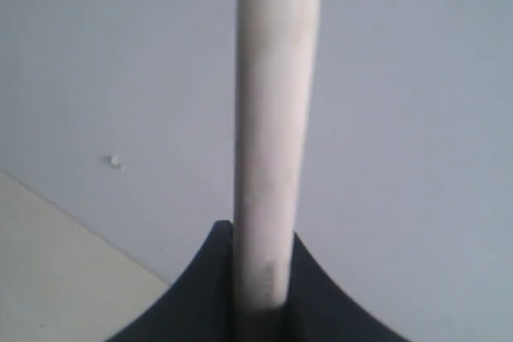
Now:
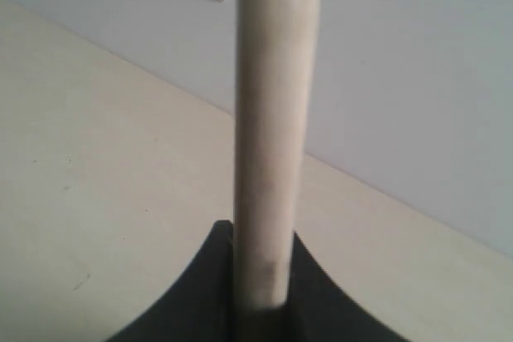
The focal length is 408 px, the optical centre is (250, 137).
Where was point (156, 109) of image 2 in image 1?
[59, 278]
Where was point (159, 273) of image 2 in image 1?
out of view
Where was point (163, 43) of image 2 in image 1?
[79, 197]
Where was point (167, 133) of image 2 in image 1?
[59, 315]
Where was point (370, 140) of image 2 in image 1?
hidden
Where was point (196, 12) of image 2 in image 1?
[101, 178]
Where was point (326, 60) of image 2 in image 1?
hidden
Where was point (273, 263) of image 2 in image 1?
moved
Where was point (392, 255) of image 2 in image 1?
out of view
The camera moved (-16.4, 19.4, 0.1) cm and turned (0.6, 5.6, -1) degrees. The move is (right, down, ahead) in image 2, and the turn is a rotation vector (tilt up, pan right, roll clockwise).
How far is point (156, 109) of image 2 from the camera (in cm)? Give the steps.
Same point in image 1: (59, 278)
Lens distortion: small
With the camera's turn undone = (59, 278) rotated by (-0.6, -5.6, 1) degrees = (4, 287)
Parallax in y = 287 - 109 = 178 px
Pixels from centre = 287 - 137 = 150 px
Depth = (focal length * move down - pixels from centre * move ahead) / parallax = (408 * 19.4 - 150 * 0.1) / 178 = (7915.2 - 15) / 178 = 7900.2 / 178 = 44.4 cm
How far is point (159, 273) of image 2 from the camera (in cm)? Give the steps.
Same point in image 1: out of view, so can't triangulate
Estimated depth: about 27.0 cm
